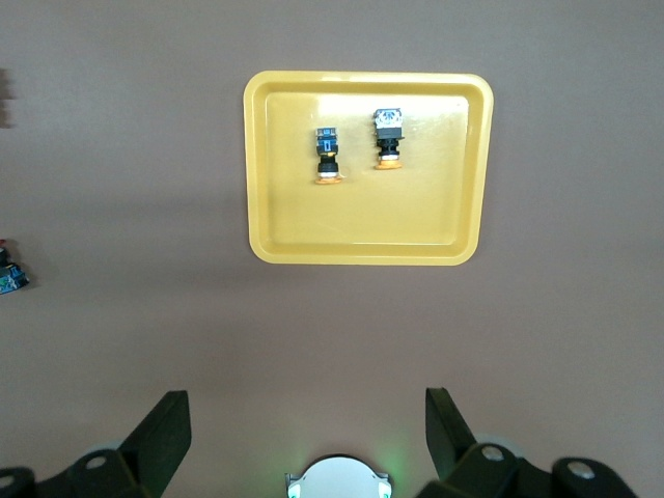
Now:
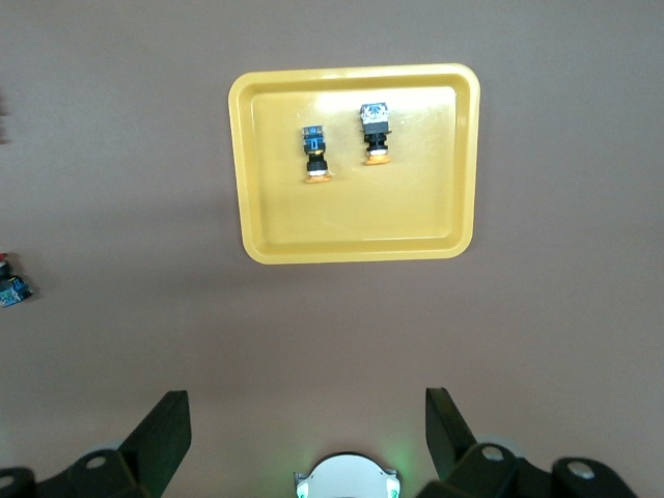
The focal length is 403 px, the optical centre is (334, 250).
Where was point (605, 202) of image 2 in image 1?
[607, 218]
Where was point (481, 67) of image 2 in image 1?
[495, 80]
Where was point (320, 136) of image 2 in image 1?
[333, 138]
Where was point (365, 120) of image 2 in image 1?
[379, 125]
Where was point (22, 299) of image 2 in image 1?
[18, 287]
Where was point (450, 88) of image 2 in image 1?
[464, 98]
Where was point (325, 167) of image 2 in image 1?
[336, 169]
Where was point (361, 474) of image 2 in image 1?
[353, 477]
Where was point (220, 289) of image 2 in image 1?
[223, 286]
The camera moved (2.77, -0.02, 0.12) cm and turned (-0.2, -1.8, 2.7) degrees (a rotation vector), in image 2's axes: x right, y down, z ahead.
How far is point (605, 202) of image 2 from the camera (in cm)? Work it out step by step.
In image 1: (607, 218)
Lens distortion: small
Corrected for the turn = (607, 218) rotated by (0.2, 1.8, -2.7) degrees = (624, 202)
Shift in x = 624 - 605 = 19 px
Pixels from centre = 624 - 334 = 290 px
Depth = (focal length × move right - pixels from centre × move ahead) / shift = (403 × 2.77 - 290 × 0.12) / 19 = (1116.31 - 34.8) / 19 = 1081.51 / 19 = 56.9 cm
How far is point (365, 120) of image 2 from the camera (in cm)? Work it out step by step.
In image 1: (379, 125)
Lens distortion: small
Corrected for the turn = (379, 125) rotated by (0.2, 1.8, -2.7) degrees = (386, 121)
Shift in x = 386 - 365 = 21 px
Pixels from centre = 386 - 334 = 52 px
Depth = (focal length × move right - pixels from centre × move ahead) / shift = (403 × 2.77 - 52 × 0.12) / 21 = (1116.31 - 6.24) / 21 = 1110.07 / 21 = 52.9 cm
